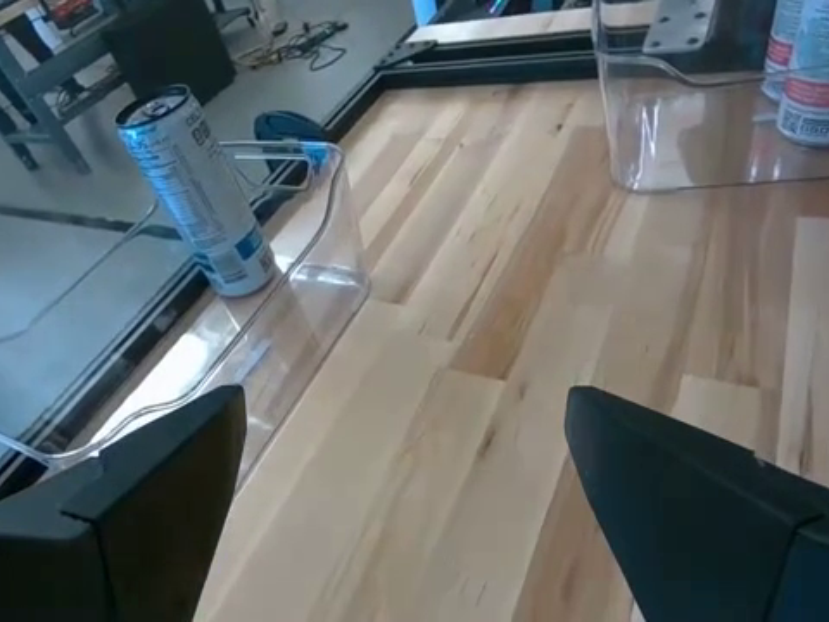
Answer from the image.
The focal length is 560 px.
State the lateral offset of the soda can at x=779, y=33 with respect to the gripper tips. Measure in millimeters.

right 274 millimeters

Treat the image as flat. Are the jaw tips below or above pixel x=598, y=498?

above

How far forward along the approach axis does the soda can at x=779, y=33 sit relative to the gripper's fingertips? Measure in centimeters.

33 centimeters

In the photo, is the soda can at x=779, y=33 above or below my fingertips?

above

